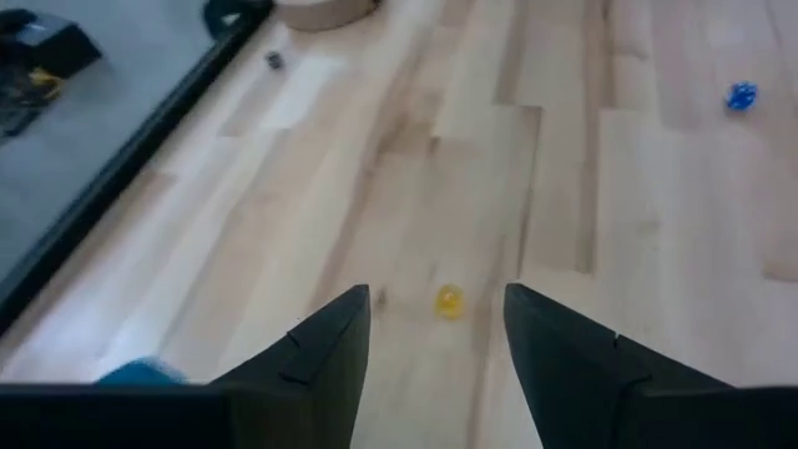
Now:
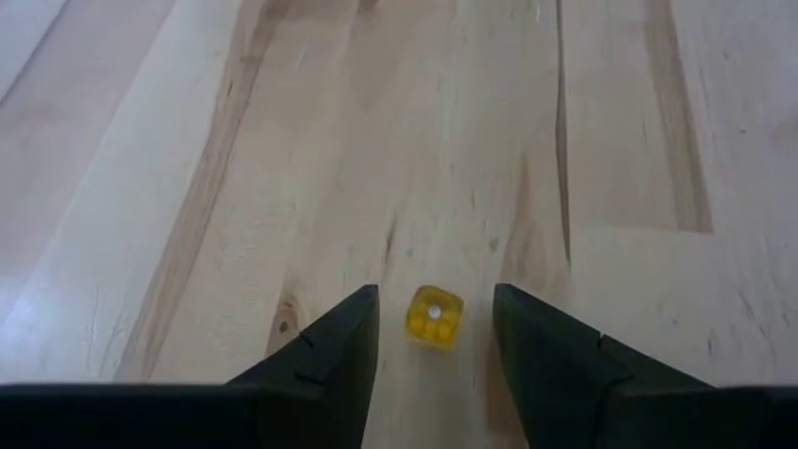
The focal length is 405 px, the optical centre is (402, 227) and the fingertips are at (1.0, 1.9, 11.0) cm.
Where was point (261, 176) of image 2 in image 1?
[372, 234]
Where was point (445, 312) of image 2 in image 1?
[453, 295]
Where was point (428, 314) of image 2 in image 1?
[445, 297]
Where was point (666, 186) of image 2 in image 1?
[574, 249]
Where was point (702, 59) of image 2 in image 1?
[609, 184]
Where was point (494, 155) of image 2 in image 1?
[489, 230]
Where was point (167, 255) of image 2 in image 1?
[324, 272]
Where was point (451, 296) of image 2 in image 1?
[457, 291]
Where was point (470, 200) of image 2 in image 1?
[475, 251]
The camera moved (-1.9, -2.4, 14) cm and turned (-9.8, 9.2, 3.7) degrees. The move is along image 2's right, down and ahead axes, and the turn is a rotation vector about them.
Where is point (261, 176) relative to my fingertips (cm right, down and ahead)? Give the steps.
In image 1: (372, 234)
Lens distortion: small
Corrected for the turn = (372, 234) rotated by (9.8, -9.2, -3.7) degrees = (303, 168)
Disparity in x = 303 - 261 = 42 px
Pixels from centre = 303 - 402 = -99 px
Depth = (focal length · move right - pixels from centre · move ahead) / disparity = (405 · (-1.9) - (-99) · 14) / 42 = (-769.5 - (-1386)) / 42 = 616.5 / 42 = 14.7 cm
Right of the camera = (x - centre x) · depth / focal length = (261 - 402) · 14.7 / 405 = -5.1 cm
Down from the camera = (y - centre y) · depth / focal length = (176 - 227) · 14.7 / 405 = -1.9 cm
Offset = (right, down, depth) - fingertips = (-5.1, -1.9, 14.7) - (1.0, 1.9, 11.0) = (-6.1, -3.8, 3.7) cm
If I closed now, would that point be between the fingertips? no
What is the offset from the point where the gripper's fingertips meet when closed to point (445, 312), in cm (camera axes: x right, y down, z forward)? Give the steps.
In image 1: (453, 295)
Lens distortion: small
Corrected for the turn = (453, 295) rotated by (9.8, -9.2, -3.7) degrees = (389, 223)
Disparity in y = 223 - 312 = -89 px
Pixels from centre = 223 - 227 = -4 px
Depth = (focal length · move down - pixels from centre · move ahead) / disparity = (405 · (-2.4) - (-4) · 14) / (-89) = (-972 - (-56)) / (-89) = -916 / (-89) = 10.3 cm
Right of the camera = (x - centre x) · depth / focal length = (445 - 402) · 10.3 / 405 = 1.1 cm
Down from the camera = (y - centre y) · depth / focal length = (312 - 227) · 10.3 / 405 = 2.2 cm
Offset = (right, down, depth) - fingertips = (1.1, 2.2, 10.3) - (1.0, 1.9, 11.0) = (0.1, 0.3, -0.7) cm
If I closed now, would that point be between the fingertips? yes
